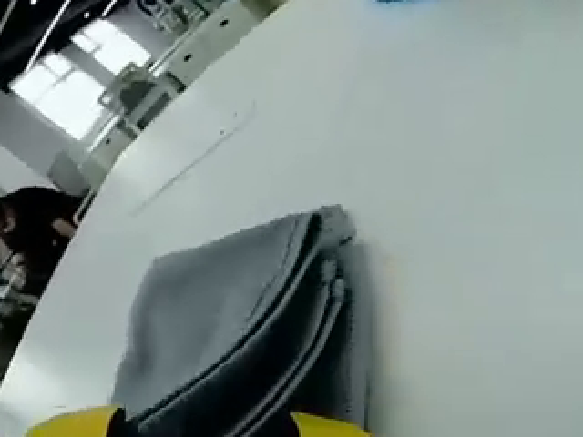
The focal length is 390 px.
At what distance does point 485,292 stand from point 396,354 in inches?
1.88

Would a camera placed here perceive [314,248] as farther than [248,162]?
No

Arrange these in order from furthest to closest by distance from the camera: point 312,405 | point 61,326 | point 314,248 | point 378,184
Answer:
point 61,326, point 378,184, point 314,248, point 312,405

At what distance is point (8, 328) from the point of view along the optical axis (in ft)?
5.222

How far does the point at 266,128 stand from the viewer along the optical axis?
0.436 meters

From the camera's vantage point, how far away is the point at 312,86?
423mm

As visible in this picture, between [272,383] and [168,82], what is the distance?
115.17 inches

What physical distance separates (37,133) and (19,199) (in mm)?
2484

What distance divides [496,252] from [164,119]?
3.484ft

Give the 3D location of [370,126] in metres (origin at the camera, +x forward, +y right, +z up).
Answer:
(0.289, 0.063, 0.070)

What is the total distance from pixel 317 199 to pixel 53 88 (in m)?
5.676

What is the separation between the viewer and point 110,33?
526.2 centimetres

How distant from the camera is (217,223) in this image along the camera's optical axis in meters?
0.369

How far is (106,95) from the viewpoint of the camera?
2.620 metres

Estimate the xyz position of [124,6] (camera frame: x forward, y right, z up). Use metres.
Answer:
(5.437, -2.639, 3.730)

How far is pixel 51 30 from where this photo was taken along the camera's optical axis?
4.287 m

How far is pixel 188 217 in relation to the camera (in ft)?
1.430

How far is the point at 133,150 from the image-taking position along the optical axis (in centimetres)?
112.4

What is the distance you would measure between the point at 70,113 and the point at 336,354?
219.33 inches

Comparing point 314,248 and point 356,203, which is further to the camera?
point 356,203

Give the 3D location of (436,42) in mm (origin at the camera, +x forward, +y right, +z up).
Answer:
(295, 134, 149)

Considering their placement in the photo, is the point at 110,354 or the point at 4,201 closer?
the point at 110,354

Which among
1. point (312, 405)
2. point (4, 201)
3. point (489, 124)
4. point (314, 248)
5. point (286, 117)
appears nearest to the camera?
point (312, 405)
